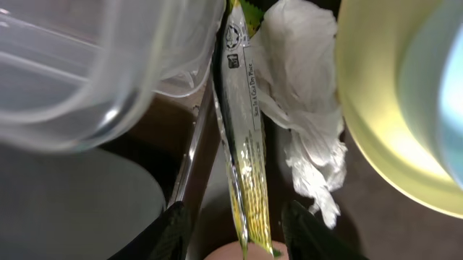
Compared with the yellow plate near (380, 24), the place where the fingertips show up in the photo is lower.
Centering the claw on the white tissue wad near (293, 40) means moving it 3 cm to the right and 6 cm up.
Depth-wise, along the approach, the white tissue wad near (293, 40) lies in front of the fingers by 5 cm.
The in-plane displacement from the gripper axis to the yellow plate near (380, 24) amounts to 7 cm to the right and 7 cm up.
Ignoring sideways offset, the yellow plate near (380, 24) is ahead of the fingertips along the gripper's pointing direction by 6 cm.
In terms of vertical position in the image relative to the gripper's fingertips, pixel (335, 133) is further up.
